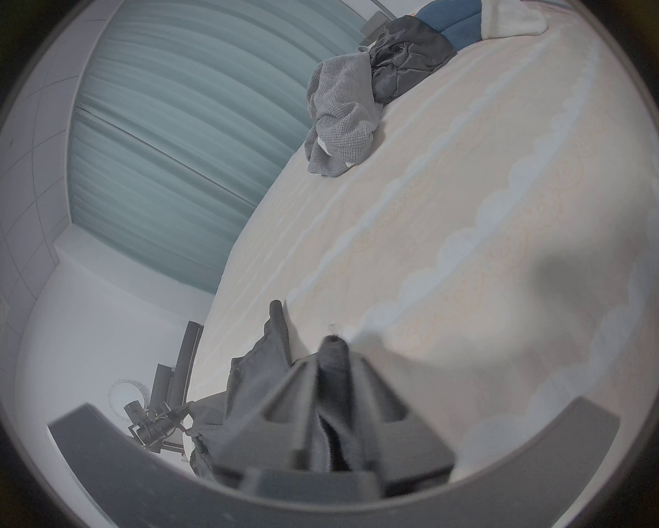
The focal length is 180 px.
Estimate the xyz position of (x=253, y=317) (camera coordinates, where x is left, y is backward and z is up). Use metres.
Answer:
(0.119, -0.263, -0.085)

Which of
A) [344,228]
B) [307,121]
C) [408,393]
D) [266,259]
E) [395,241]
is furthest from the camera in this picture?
[307,121]

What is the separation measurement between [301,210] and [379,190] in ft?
0.568

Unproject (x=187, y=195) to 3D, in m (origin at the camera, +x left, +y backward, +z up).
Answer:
(1.220, -1.223, 0.589)

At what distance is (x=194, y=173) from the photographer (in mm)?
1115

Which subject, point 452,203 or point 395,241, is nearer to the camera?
point 452,203

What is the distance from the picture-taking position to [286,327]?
167 mm

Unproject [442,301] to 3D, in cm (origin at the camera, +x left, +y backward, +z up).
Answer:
(-5.4, -7.5, -1.8)

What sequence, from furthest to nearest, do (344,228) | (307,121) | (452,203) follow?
1. (307,121)
2. (344,228)
3. (452,203)

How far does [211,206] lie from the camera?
4.404 ft

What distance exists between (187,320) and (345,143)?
2.655 meters

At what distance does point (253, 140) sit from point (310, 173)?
1.079 metres

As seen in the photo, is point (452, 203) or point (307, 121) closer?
point (452, 203)

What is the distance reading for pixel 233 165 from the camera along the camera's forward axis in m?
1.149

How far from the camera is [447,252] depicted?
0.270ft

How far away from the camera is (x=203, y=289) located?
212.5 cm

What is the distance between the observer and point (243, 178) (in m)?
1.233

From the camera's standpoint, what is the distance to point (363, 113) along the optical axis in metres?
0.180

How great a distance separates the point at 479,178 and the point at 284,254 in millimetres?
246

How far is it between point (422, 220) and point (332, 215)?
112 mm

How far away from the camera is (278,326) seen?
166 mm

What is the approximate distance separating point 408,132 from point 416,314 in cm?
18.2

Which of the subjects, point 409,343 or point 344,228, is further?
point 344,228
